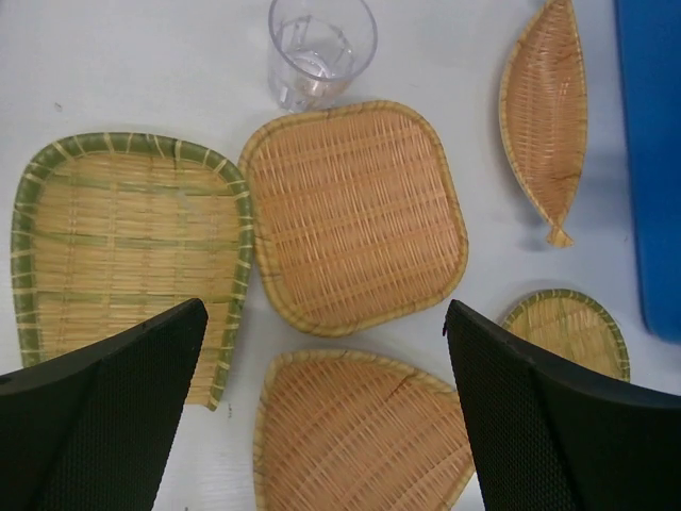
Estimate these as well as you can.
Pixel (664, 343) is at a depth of 48.8 centimetres.
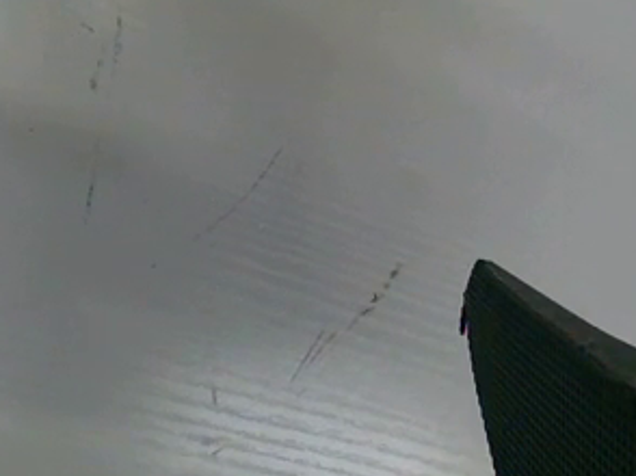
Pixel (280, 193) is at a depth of 23.7 centimetres.
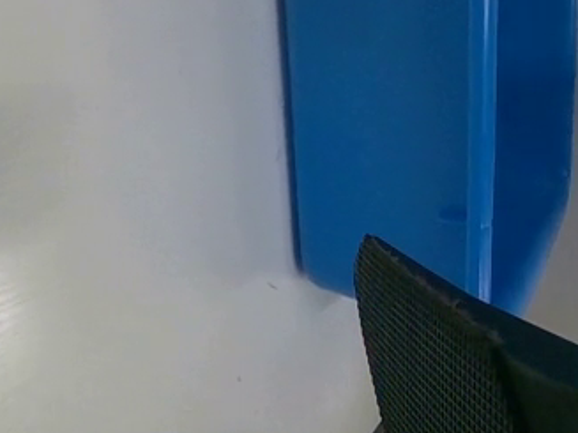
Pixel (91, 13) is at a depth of 31.8 centimetres.
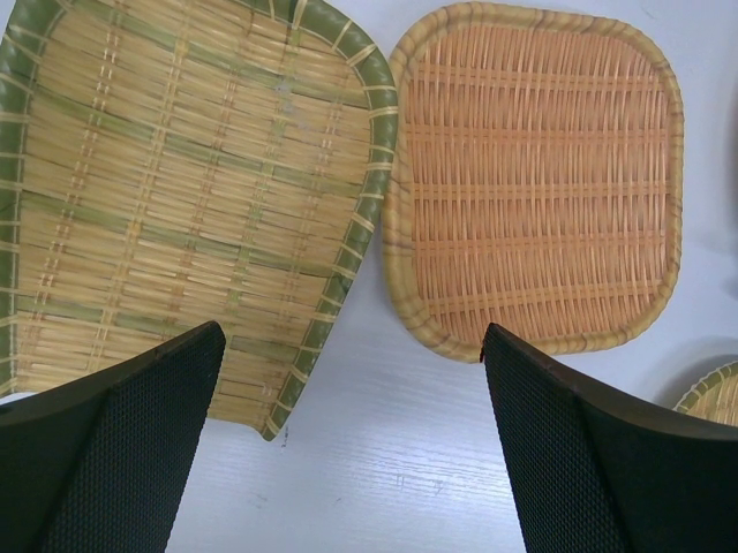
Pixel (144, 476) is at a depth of 9.8 centimetres.
